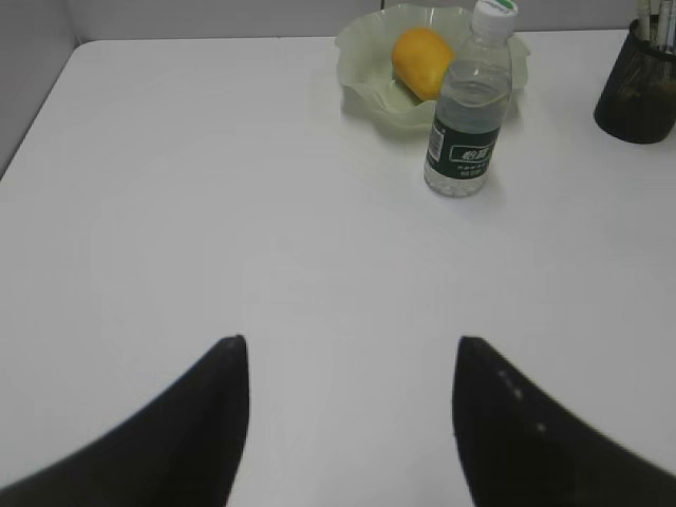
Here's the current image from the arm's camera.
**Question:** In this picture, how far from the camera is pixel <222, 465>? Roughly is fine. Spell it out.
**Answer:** ten centimetres

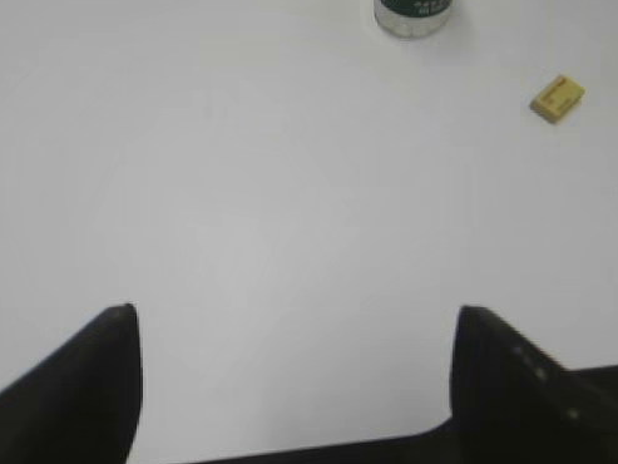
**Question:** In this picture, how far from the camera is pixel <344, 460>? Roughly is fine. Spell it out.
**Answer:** thirty-six centimetres

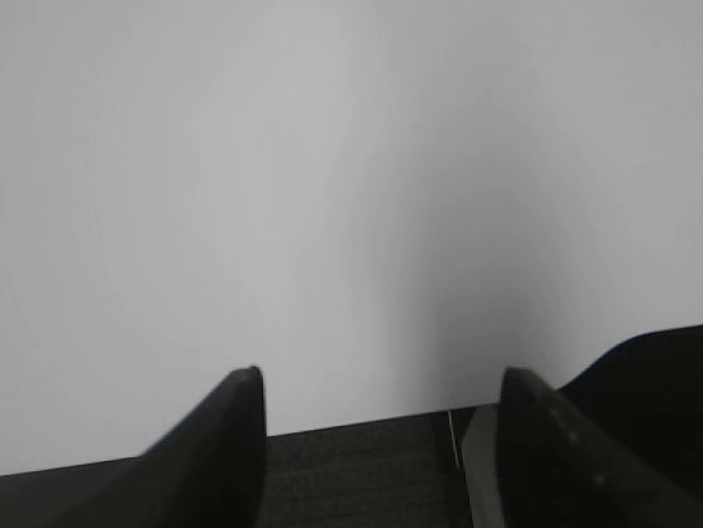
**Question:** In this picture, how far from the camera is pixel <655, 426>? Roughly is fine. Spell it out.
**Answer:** thirty-one centimetres

